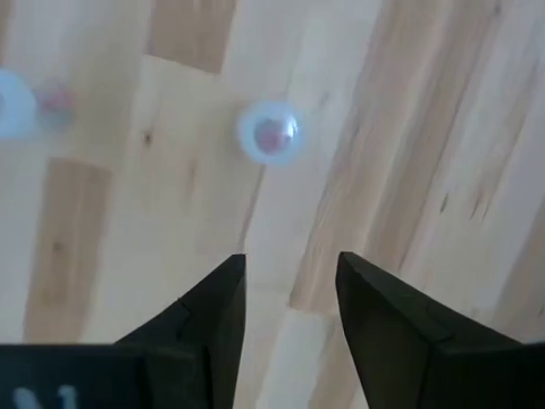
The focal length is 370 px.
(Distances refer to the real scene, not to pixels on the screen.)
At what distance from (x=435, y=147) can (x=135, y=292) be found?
237 mm

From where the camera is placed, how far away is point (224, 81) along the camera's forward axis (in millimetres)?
231

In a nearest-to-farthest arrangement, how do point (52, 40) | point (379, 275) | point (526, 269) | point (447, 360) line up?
point (447, 360)
point (379, 275)
point (52, 40)
point (526, 269)

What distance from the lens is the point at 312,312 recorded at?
283 mm

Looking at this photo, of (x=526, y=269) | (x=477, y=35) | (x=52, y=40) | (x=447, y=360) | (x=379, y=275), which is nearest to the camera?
(x=447, y=360)

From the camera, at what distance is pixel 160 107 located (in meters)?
0.228

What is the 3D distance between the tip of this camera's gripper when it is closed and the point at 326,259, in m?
0.170

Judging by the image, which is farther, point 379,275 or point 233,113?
point 233,113

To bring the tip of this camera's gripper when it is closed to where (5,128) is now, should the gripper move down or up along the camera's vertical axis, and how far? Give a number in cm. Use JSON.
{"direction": "up", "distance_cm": 5.5}

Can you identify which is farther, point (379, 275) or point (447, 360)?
point (379, 275)

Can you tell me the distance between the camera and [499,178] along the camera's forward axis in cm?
28.4

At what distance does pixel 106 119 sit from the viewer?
0.224m

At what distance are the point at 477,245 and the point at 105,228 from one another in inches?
10.96

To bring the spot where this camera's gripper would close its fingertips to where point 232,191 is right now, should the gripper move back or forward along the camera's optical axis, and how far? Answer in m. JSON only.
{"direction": "forward", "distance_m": 0.140}

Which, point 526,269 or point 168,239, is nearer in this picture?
point 168,239

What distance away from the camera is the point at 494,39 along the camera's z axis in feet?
0.843

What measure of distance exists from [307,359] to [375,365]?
9.13 inches

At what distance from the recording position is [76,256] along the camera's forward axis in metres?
0.240

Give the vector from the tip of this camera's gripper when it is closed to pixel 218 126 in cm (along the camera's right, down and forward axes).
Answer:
(-4.1, -7.0, 12.8)

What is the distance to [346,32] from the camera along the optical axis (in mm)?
238

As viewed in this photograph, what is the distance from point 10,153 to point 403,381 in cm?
24.7

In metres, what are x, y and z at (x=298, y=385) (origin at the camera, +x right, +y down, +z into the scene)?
(0.020, 0.147, 0.297)

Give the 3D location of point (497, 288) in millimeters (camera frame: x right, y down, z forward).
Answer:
(185, 69, 309)

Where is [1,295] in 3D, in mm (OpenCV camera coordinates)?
(-182, 61, 237)

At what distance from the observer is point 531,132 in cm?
27.9

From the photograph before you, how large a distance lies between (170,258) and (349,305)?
0.604ft

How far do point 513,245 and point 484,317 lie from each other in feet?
0.213
